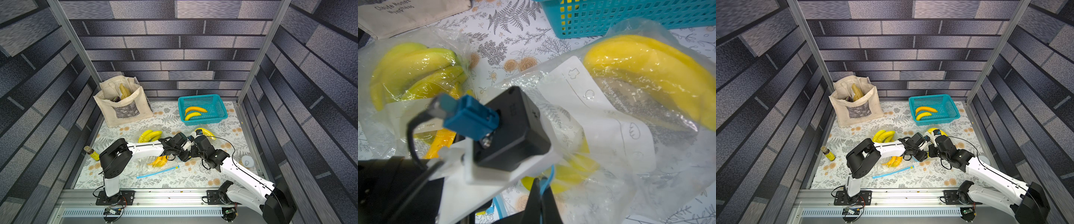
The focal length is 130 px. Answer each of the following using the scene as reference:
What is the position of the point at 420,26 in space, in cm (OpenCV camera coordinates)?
(-37.9, -25.8, 40.1)

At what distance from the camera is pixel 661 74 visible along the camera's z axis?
140 mm

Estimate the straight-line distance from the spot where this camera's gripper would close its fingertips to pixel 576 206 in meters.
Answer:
0.130

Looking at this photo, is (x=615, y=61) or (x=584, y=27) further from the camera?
(x=584, y=27)

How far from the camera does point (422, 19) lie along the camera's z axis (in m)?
0.383

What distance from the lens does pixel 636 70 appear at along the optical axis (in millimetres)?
148

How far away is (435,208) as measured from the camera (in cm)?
8.4

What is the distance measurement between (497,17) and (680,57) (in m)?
0.376

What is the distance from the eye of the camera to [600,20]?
220 millimetres

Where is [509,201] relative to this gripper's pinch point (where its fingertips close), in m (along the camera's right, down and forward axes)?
(-0.048, 0.085, 0.110)

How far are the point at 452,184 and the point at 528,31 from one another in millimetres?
310

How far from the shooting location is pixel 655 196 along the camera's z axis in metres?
0.168

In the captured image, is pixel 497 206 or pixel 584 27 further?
pixel 584 27

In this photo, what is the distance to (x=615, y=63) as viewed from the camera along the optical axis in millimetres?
153

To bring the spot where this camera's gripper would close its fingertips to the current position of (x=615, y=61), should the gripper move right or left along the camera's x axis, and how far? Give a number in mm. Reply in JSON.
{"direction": "right", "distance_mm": 92}

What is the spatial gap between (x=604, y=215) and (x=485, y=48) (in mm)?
386

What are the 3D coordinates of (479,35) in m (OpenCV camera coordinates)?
(-0.155, -0.188, 0.328)

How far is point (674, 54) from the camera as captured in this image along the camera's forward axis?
0.454ft

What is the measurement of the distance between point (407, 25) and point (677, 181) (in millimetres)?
725

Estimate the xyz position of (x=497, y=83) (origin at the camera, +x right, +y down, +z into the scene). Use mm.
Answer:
(-87, -59, 268)

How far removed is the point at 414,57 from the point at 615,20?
359 mm

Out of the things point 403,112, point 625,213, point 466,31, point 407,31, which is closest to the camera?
point 625,213

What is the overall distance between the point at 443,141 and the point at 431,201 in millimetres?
170

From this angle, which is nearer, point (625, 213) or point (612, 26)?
point (625, 213)

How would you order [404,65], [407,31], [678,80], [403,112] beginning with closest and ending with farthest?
[678,80] → [403,112] → [404,65] → [407,31]

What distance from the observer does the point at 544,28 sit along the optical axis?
287 millimetres

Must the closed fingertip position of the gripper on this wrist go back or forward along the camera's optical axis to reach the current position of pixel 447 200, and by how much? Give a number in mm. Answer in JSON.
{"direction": "back", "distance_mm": 19}
